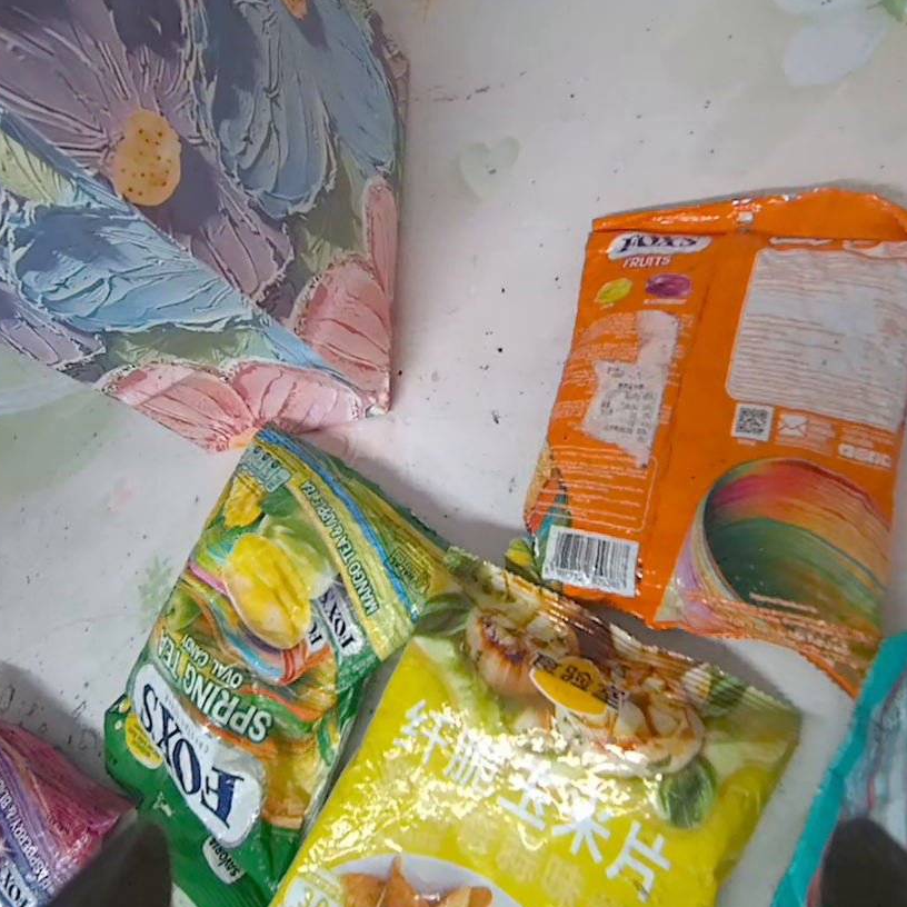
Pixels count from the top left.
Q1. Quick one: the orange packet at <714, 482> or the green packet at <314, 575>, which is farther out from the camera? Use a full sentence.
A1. Looking at the green packet at <314, 575> and the orange packet at <714, 482>, the one further back is the green packet.

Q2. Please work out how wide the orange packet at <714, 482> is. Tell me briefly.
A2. The width of the orange packet at <714, 482> is 11.5 cm.

